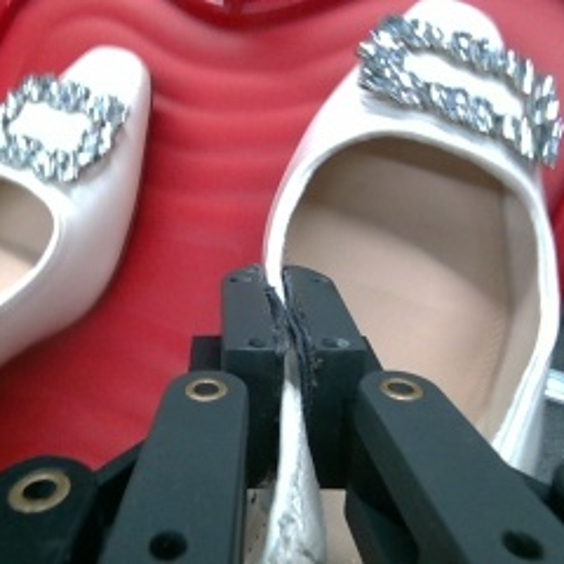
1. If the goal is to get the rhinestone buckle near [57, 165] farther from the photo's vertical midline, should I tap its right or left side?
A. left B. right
B.
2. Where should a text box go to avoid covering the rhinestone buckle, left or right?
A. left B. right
B.
